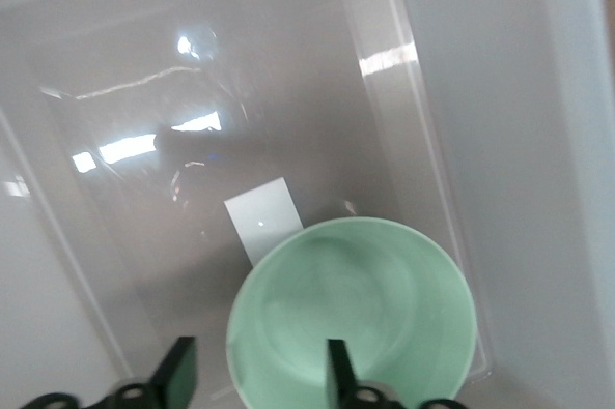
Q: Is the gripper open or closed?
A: The gripper is open, with a clear gap between its two fingers.
Q: left or right of the gripper, the bowl at (x=366, y=311)?
A: right
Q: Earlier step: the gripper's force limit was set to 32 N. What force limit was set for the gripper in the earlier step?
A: The force limit was set to 32 N.
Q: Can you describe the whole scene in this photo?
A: A wrist or gripper camera looks down into a greyish, shiny plastic bin or tray. Inside are a round, pale green bowl and a flat white rectangular piece partly hidden by it. Two dark gripper fingers reach in from the bottom edge.
Q: Is the gripper pointing at the white label at (x=263, y=218) tightly enough, meaning within 2.4 centimeters? (yes/no)
A: No.
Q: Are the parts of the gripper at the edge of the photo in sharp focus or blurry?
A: They look blurry.
